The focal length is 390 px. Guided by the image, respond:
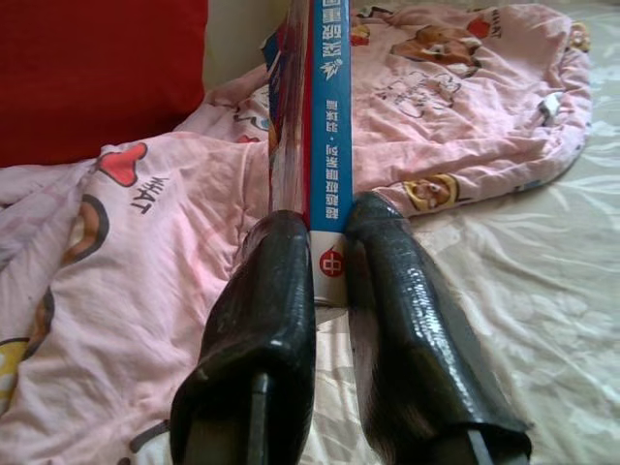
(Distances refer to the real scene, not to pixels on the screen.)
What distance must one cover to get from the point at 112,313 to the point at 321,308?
1.196ft

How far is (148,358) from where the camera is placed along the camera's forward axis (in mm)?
383

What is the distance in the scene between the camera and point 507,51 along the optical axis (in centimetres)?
79.9

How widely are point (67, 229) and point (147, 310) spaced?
0.139 m

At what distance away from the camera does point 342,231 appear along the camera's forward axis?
88 mm

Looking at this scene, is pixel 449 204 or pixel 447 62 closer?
pixel 449 204

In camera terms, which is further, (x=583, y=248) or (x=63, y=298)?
(x=583, y=248)

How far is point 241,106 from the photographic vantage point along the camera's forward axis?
798 mm

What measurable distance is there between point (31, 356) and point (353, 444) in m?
0.302

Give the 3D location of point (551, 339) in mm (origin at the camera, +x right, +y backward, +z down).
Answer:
(260, -404, 117)

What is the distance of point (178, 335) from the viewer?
0.407m

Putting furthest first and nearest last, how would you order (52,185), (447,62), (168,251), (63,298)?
(447,62) → (52,185) → (168,251) → (63,298)

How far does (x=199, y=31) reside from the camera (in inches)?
27.12

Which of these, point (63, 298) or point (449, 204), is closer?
point (63, 298)

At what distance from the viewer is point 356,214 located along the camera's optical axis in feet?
0.289

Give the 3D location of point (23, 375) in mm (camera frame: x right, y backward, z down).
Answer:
(-250, -346, 131)

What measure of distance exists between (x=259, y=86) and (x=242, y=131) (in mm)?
170

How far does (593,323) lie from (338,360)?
0.910 ft

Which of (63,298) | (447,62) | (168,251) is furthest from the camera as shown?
(447,62)

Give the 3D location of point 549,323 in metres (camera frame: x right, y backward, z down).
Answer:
(0.266, -0.416, 0.103)

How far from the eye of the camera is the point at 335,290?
0.083 meters

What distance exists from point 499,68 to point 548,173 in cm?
32.8

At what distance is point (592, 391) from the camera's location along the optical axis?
14.33 inches
